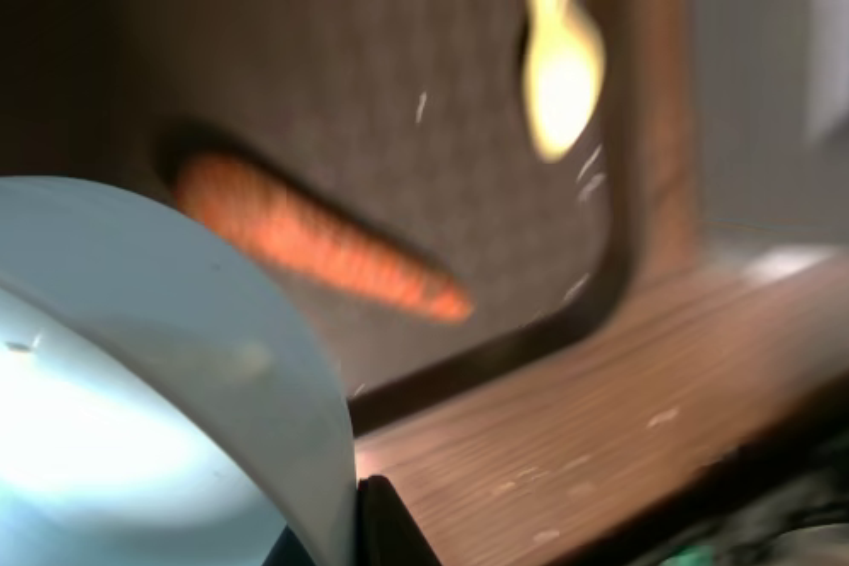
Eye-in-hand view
Along whichever side is longest, how long is the carrot? Give it in mm. Digits only.
Answer:
127
